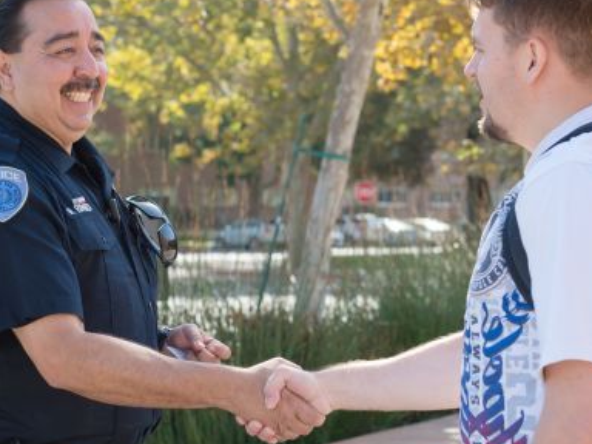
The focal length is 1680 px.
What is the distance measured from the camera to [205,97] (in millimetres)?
38261

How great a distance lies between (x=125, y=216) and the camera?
12.4ft

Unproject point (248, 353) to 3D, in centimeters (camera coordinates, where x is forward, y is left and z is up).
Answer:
(880, 25, -69)

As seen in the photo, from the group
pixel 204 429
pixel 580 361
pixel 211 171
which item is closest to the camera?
pixel 580 361

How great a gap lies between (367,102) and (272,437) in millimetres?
42303

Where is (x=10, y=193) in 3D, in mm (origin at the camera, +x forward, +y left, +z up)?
(3313, 565, 56)

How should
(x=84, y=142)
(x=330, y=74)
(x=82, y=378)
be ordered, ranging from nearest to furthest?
(x=82, y=378)
(x=84, y=142)
(x=330, y=74)

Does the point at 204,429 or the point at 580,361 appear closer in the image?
the point at 580,361

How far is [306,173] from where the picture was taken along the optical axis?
15.1 m

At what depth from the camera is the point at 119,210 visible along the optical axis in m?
3.73

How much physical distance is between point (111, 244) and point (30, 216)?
279 mm

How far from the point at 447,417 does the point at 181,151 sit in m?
2.48

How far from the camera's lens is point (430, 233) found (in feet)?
42.6

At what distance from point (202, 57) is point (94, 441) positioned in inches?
1431

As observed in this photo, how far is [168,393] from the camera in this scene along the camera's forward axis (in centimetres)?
338

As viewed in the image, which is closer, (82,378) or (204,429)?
(82,378)

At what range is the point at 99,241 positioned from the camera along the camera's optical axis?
11.4 feet

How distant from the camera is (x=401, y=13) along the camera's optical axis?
58.8 ft

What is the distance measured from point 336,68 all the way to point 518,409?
3631 cm

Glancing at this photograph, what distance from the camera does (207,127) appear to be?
4261 centimetres

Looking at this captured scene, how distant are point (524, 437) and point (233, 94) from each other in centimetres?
3759

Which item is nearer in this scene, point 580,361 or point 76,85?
point 580,361

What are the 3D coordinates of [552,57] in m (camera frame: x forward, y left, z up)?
(2.65, -0.41, 0.26)
